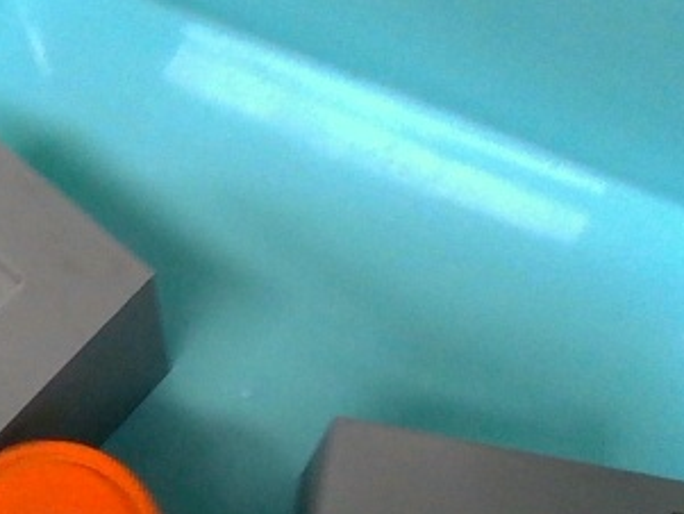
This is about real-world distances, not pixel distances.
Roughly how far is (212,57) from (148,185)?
0.050 meters

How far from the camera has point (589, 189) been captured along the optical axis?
0.989ft

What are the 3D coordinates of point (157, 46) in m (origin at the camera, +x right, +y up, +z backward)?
(-0.062, 0.070, -0.303)

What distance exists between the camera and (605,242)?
0.296m

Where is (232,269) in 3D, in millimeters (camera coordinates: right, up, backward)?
(-34, -4, -277)

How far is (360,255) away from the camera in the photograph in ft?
0.931

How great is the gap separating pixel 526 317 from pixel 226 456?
0.099 meters

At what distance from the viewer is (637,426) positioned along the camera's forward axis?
27.5cm

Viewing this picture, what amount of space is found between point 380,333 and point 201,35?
0.117 meters

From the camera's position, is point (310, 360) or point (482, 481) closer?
point (482, 481)

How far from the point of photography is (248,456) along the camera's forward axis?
0.838ft

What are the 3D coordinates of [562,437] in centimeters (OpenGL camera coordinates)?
(6.3, -5.3, -27.1)

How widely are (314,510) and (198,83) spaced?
16.6 centimetres

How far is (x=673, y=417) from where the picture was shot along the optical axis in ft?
0.909

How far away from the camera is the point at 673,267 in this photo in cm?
29.5

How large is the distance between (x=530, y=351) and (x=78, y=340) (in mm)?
147

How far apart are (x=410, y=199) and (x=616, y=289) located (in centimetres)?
6.8

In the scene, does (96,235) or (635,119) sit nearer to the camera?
(96,235)

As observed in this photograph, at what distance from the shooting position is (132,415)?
0.255m

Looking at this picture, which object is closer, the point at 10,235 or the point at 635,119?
the point at 10,235

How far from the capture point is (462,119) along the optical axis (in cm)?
30.5
